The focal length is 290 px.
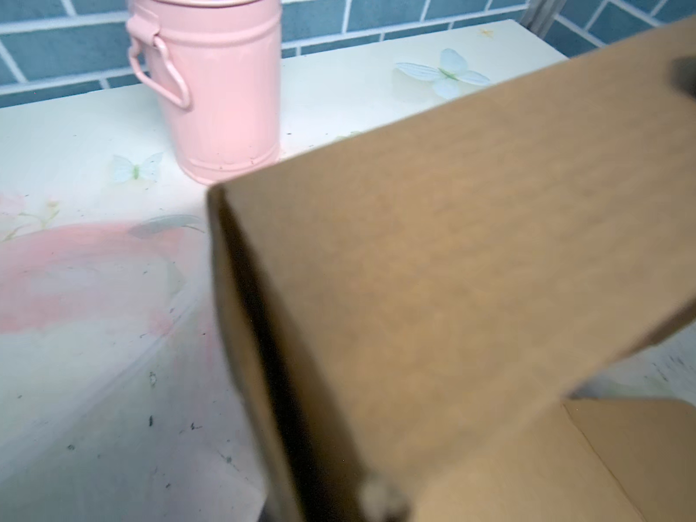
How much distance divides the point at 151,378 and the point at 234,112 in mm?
169

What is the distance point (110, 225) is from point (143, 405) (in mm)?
133

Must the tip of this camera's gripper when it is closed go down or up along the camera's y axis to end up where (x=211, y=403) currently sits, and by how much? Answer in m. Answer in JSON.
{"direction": "down", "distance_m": 0.020}

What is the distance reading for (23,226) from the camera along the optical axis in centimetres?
18.9

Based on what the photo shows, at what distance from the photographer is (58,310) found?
0.17m

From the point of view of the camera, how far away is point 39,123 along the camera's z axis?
24.1 centimetres

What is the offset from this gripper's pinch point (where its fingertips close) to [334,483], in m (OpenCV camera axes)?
(0.011, -0.030, -0.051)

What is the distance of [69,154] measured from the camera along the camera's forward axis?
230 millimetres

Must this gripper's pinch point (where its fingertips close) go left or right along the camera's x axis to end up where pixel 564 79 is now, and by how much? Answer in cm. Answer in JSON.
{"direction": "right", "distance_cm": 5.8}

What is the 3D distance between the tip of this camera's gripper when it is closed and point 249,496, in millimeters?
85

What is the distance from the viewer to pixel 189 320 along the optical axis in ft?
0.59

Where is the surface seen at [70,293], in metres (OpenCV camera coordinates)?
(-0.185, 0.020, 0.172)

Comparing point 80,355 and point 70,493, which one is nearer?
point 70,493

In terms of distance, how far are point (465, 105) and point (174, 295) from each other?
0.635 feet

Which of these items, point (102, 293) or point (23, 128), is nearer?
point (102, 293)

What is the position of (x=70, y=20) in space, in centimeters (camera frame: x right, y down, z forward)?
(-24.2, -19.6, 24.3)

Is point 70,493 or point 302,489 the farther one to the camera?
point 70,493

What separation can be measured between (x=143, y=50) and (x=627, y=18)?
2.094 ft

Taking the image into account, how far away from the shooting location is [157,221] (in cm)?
21.3

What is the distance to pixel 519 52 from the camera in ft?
1.56

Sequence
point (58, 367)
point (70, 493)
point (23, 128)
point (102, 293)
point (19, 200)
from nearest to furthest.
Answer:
point (70, 493) < point (58, 367) < point (102, 293) < point (19, 200) < point (23, 128)

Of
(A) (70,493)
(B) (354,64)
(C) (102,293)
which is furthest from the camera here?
(B) (354,64)

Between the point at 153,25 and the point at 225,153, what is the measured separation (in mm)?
77

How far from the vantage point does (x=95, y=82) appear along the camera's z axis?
28.0 centimetres

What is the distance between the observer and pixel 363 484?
0.091 feet

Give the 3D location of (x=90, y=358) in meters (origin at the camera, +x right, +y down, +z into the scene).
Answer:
(-0.156, 0.055, 0.155)
